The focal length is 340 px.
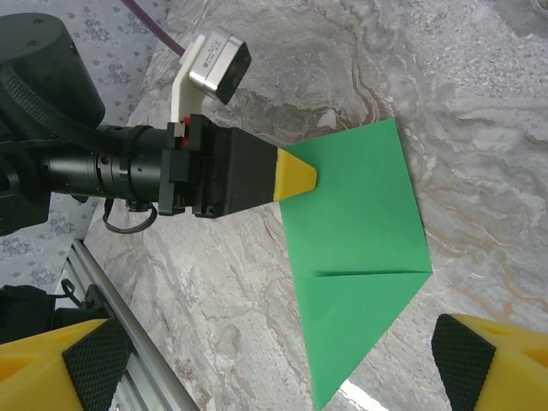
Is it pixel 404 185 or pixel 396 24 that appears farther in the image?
pixel 396 24

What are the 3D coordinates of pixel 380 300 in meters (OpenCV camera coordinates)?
(0.068, 0.062, 0.216)

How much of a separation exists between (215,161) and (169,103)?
1.281 ft

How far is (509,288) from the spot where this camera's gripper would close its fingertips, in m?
0.145

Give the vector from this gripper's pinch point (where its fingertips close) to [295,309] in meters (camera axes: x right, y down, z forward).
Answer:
(0.015, 0.047, 0.172)

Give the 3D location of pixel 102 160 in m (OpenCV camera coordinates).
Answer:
(-0.114, -0.030, 0.220)

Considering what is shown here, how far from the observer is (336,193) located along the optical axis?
0.248m

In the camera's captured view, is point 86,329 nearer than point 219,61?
Yes

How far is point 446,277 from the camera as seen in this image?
0.195 meters

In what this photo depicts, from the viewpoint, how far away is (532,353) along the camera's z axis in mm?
69

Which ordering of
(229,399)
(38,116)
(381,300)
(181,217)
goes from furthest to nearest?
1. (181,217)
2. (229,399)
3. (381,300)
4. (38,116)

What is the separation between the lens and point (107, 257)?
56.9 centimetres

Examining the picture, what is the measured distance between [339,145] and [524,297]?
148mm

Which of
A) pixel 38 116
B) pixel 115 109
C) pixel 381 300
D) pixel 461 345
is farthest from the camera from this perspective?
pixel 115 109

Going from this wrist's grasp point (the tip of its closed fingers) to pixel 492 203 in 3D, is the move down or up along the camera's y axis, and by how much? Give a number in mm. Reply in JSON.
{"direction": "up", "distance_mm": 37}

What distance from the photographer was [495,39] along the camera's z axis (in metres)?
0.210

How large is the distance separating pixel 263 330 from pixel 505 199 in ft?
0.663

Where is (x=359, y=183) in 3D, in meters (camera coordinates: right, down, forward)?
(0.060, -0.016, 0.240)

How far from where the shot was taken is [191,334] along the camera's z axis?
0.350 meters

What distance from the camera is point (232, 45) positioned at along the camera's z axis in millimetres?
227

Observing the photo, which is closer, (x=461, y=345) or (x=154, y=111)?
(x=461, y=345)

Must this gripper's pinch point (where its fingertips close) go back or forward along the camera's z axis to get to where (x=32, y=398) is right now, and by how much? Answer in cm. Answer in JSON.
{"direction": "back", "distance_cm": 3.3}

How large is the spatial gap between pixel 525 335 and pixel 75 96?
0.770 ft

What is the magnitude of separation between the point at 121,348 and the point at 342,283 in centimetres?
16.7

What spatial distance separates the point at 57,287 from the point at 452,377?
2.704 ft

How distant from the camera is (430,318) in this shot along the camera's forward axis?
195 mm

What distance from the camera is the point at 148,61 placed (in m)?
0.740
